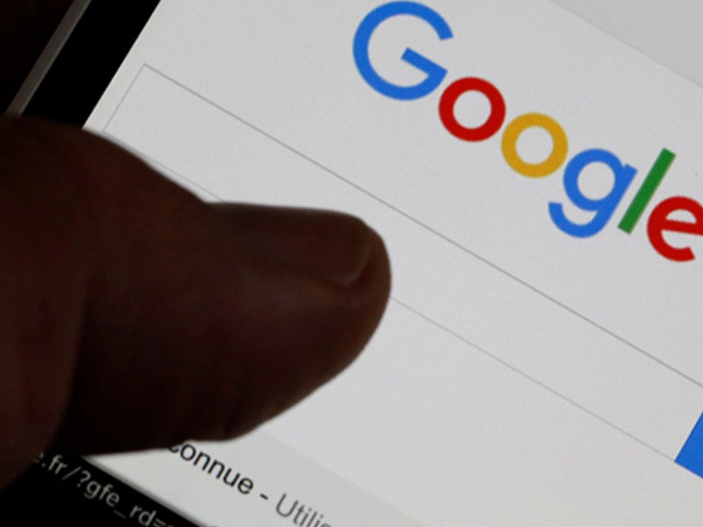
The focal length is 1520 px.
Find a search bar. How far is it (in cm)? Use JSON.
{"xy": [459, 285], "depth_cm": 10.4}
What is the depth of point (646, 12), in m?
0.104
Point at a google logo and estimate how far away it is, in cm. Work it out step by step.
Location: (557, 156)
Opposite edges: (357, 31), (692, 251)
Size in pixels = sqrt((692 - 357)^2 + (251 - 31)^2) = 401 px
Actual size ≈ 2.8 cm
Depth = focal length * actual size / size in pixels = 1520 * 2.8 / 401 = 10.6 cm
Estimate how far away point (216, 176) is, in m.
0.106
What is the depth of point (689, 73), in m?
0.104
